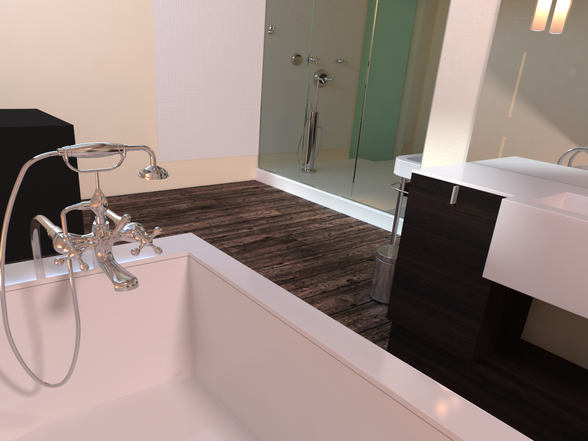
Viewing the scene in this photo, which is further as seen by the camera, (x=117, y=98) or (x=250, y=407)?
(x=117, y=98)

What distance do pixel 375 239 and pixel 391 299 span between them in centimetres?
162

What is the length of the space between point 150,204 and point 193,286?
2827mm

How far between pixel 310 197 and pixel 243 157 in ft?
2.97

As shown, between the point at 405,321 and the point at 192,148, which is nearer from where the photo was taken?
the point at 405,321

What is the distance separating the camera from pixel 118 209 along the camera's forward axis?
13.1 feet

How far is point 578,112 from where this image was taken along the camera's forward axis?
1.75 metres

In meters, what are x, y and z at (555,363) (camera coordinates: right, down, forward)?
(0.98, 0.46, 1.92)

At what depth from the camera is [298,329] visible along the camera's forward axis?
114 centimetres

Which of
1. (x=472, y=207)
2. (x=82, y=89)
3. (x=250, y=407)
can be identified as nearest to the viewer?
(x=250, y=407)

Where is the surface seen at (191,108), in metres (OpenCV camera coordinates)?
(-0.91, -1.17, 4.51)

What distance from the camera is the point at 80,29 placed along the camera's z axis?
3768 millimetres

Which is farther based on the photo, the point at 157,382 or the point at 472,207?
the point at 472,207

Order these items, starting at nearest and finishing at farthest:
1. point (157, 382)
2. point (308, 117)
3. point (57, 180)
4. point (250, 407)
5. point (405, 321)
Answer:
point (250, 407), point (157, 382), point (405, 321), point (57, 180), point (308, 117)

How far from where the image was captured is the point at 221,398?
1.45 meters

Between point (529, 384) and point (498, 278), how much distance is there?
45 centimetres

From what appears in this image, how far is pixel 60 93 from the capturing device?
3.81 m

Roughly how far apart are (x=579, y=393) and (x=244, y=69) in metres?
3.91

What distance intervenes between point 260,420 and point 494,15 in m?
1.70

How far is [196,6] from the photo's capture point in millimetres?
4254

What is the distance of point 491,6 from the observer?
1944 mm

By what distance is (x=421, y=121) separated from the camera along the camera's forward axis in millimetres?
3526

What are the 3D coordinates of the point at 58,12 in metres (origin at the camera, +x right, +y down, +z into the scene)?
(-1.68, -1.64, 3.64)
